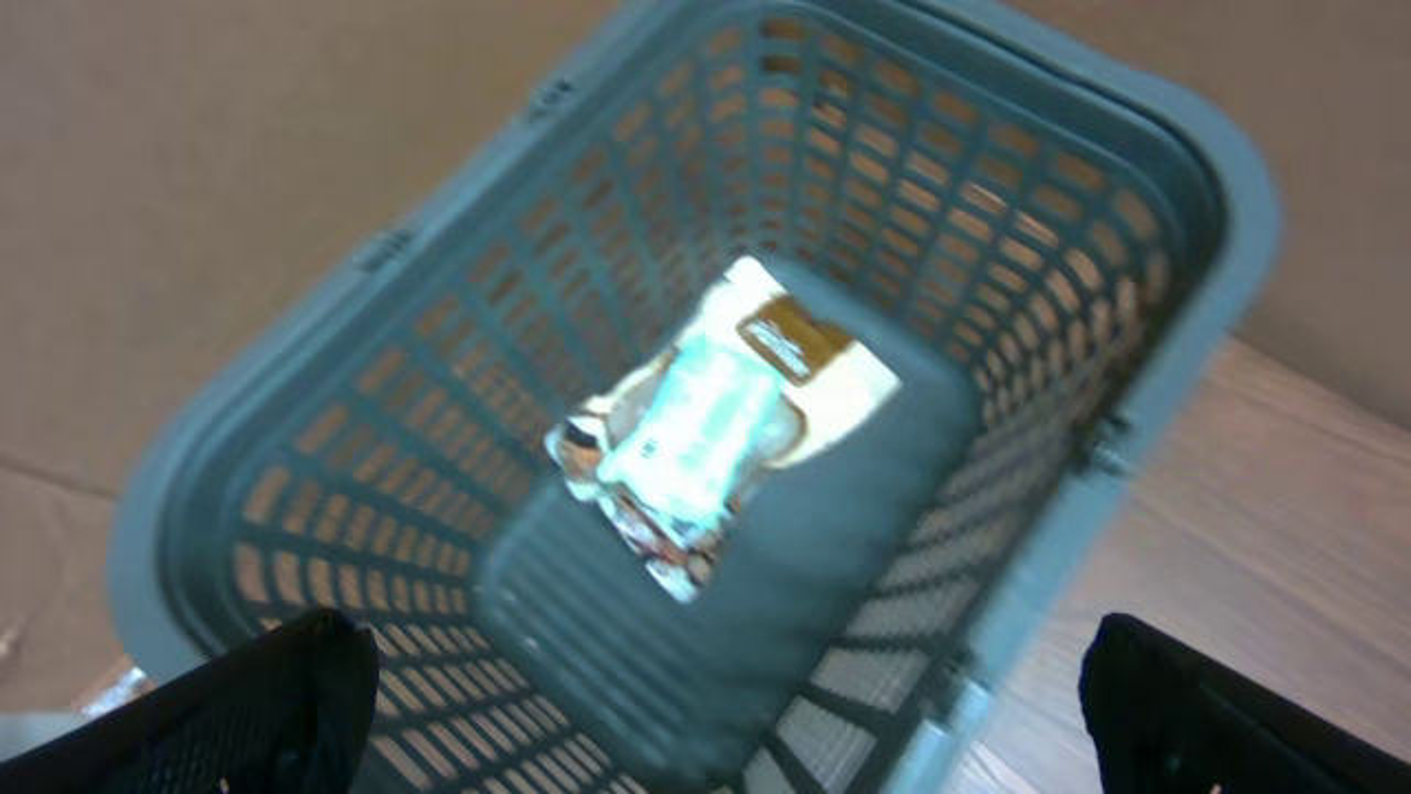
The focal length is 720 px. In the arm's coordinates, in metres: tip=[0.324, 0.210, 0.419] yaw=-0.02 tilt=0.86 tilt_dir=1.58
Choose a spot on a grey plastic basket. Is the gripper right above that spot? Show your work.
Grey plastic basket: at (1006, 199)
Going straight down, the gripper lands at: (724, 690)
Offset right in the image ≈ 0.154 m
Offset up in the image ≈ 0.248 m
Image right, in the arm's axes = (cos(yaw), sin(yaw)) = (cos(-0.02), sin(-0.02)) = (1.000, -0.020)
Image up, in the arm's axes = (-sin(yaw), cos(yaw)) = (0.020, 1.000)
Move = offset right × image right + offset up × image up = 0.154 × (1.000, -0.020) + 0.248 × (0.020, 1.000) = (0.159, 0.245) m
Goal = tip + move = (0.324, 0.210) + (0.159, 0.245) = (0.483, 0.455) m
Length of the move = √(0.159² + 0.245²) = 0.292 m
Lined up (within 0.02 m)? 0.292 ≥ 0.02, so no
